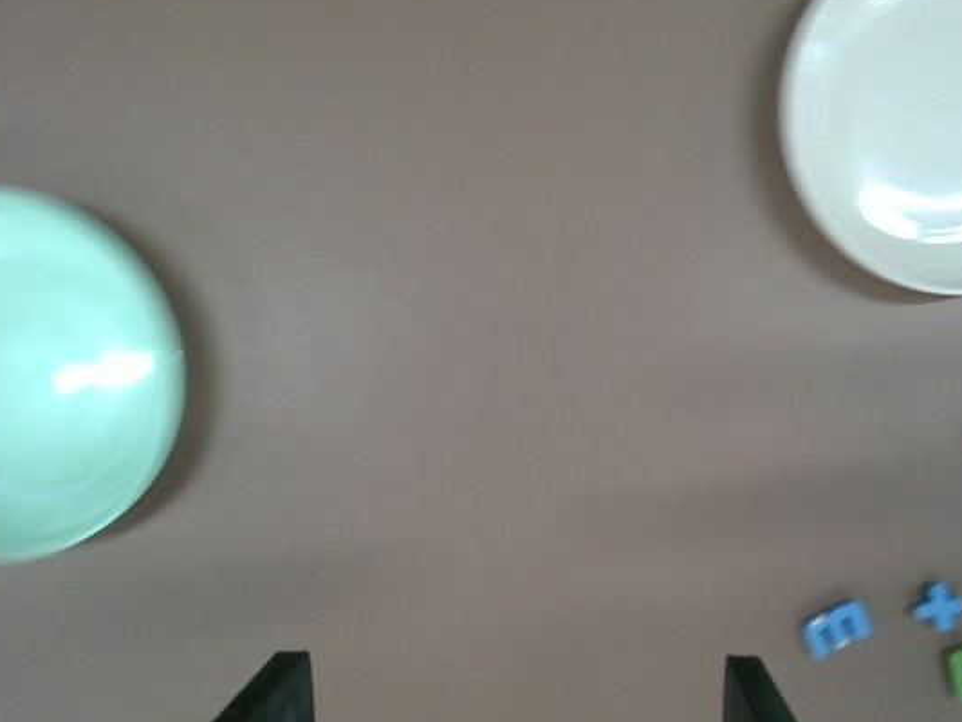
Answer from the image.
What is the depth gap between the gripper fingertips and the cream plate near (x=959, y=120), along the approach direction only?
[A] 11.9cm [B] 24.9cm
[B] 24.9cm
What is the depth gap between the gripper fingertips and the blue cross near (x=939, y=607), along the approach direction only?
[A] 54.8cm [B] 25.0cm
[B] 25.0cm
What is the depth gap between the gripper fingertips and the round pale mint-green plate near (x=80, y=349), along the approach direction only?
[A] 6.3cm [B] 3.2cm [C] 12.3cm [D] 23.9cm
[D] 23.9cm
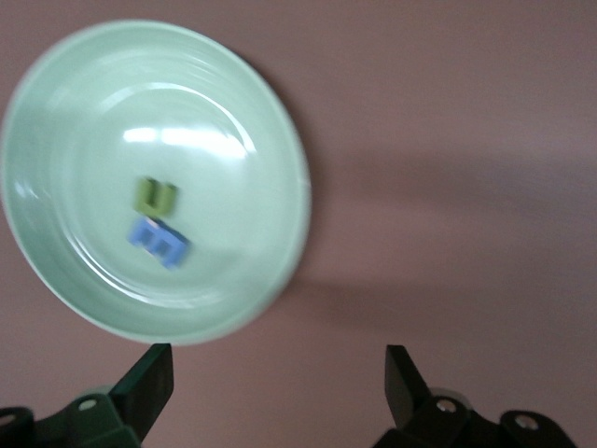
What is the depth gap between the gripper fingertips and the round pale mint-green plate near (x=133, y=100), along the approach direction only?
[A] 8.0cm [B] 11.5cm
[A] 8.0cm
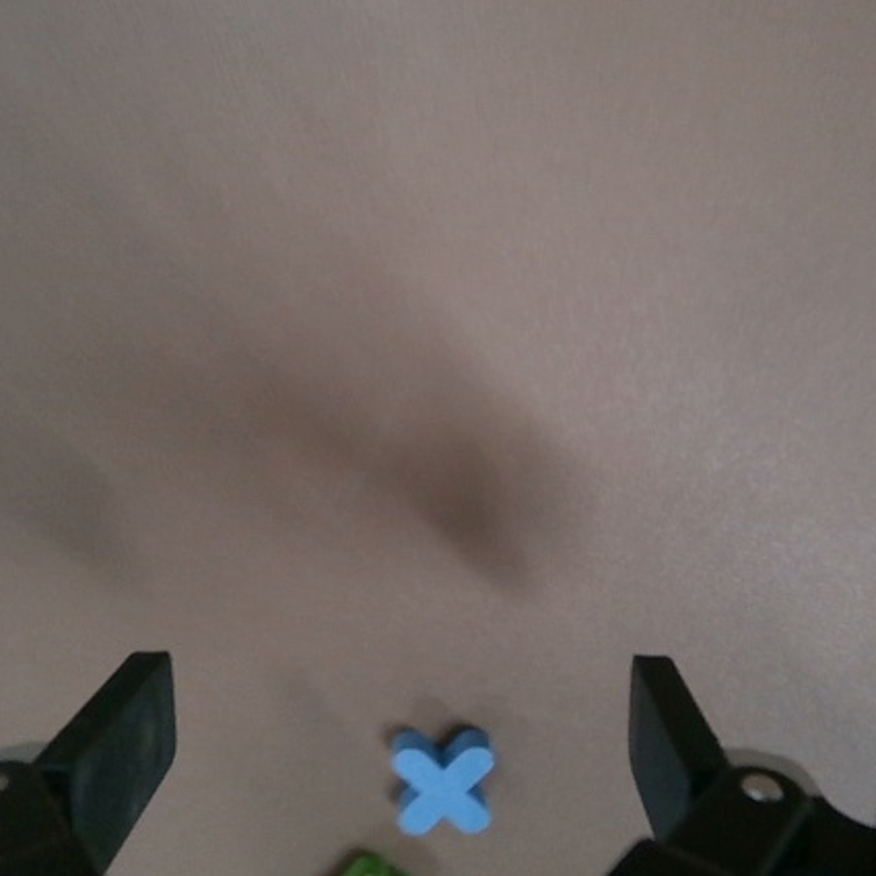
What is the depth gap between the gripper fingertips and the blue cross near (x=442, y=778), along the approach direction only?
2.5cm
